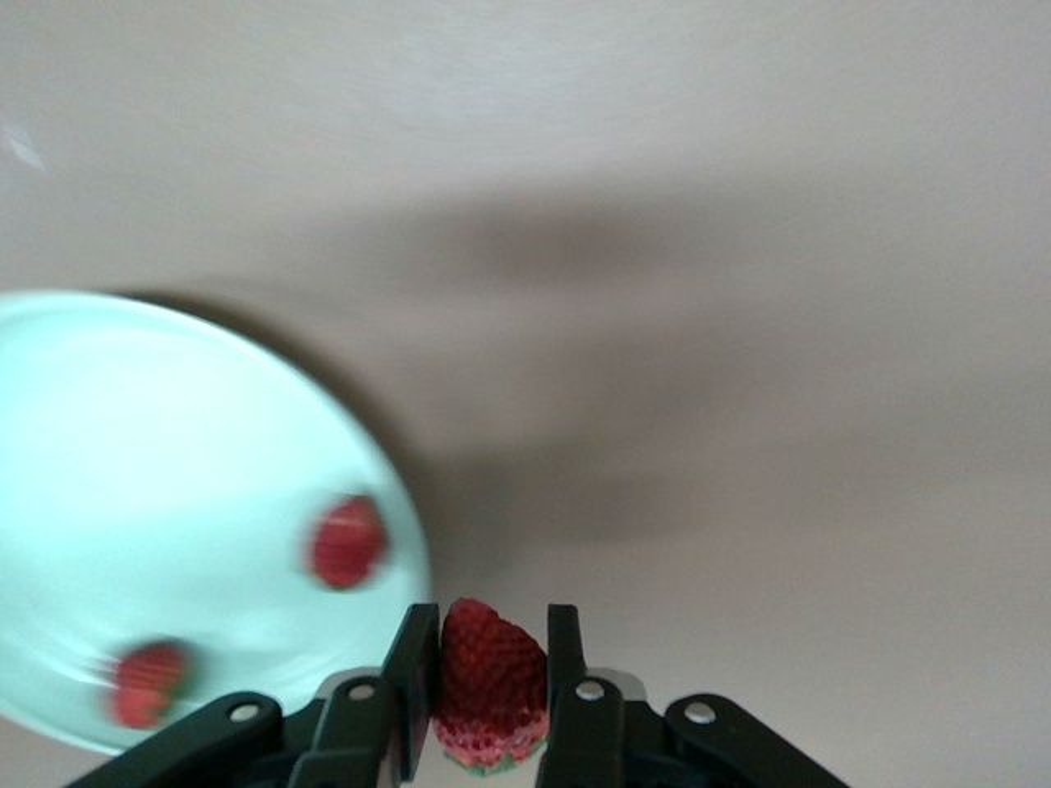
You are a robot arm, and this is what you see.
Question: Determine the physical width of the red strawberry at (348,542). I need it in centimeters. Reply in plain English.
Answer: For the red strawberry at (348,542), the width is 2.3 centimeters.

